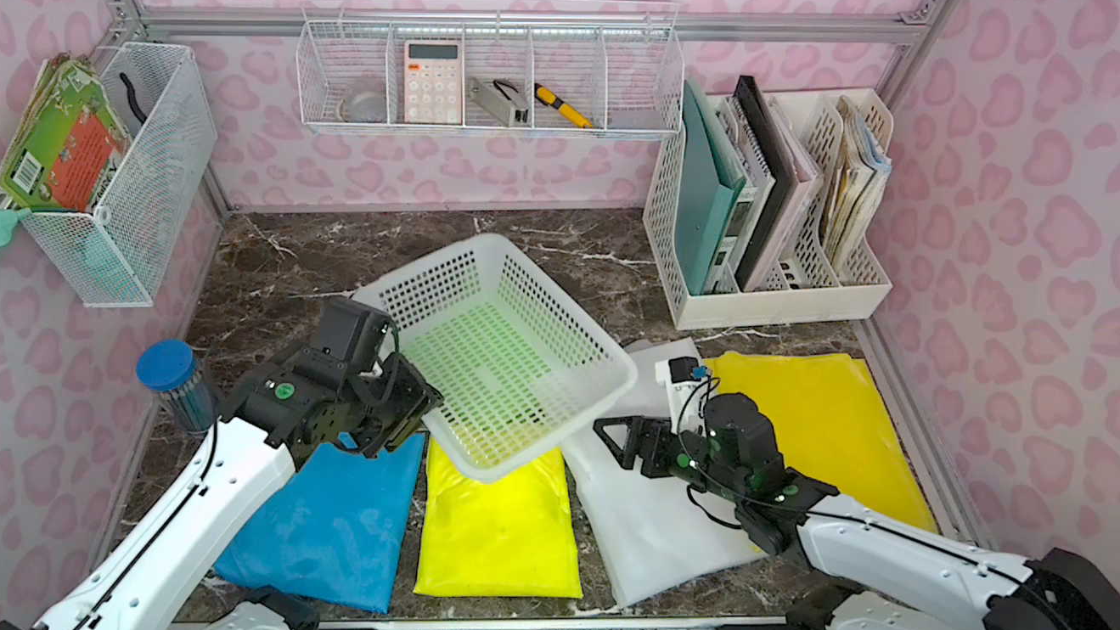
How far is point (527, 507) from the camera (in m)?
0.86
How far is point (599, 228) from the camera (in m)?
1.20
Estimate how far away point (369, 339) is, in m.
0.60
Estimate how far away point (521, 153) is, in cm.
118.9
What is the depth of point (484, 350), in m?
0.96
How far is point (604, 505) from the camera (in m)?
0.85
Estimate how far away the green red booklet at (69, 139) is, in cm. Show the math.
Opposite edges: (40, 212), (98, 66)
Real span ≈ 18.4 cm
Span in pixels = √((98 − 40)² + (212 − 66)²) = 157 px
Focal length ≈ 640 px
Distance = focal length × real span ÷ span in pixels = 640 × 18.4 ÷ 157 = 75.0 cm
